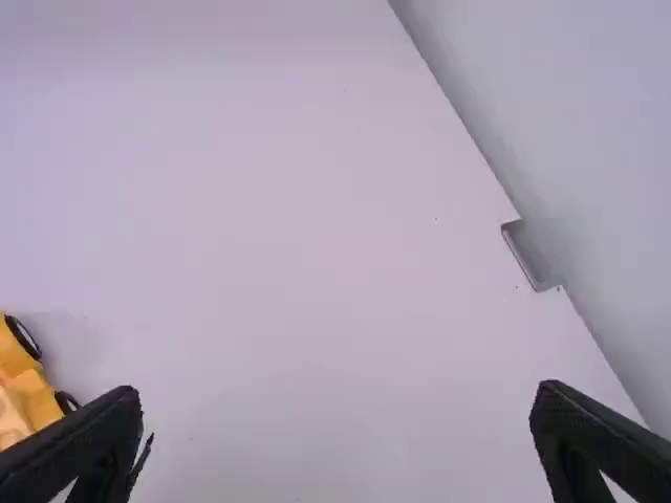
### In image terms, is the yellow car left of the end effector?
A) No
B) Yes
B) Yes

### What is the distance between the camera and the yellow car?
A) 30.5 centimetres
B) 18.5 centimetres
B) 18.5 centimetres

